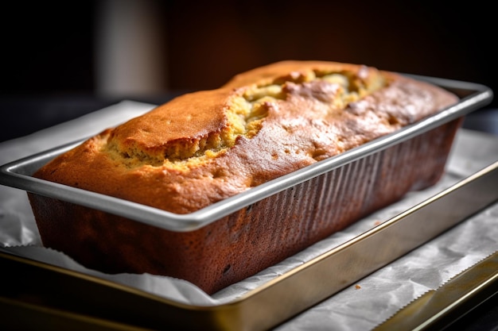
Estimate how far from the lens the banana bread loaf located at [236, 163] is. Answer in a sentence. It's roughly 47.7 centimetres from the lens.
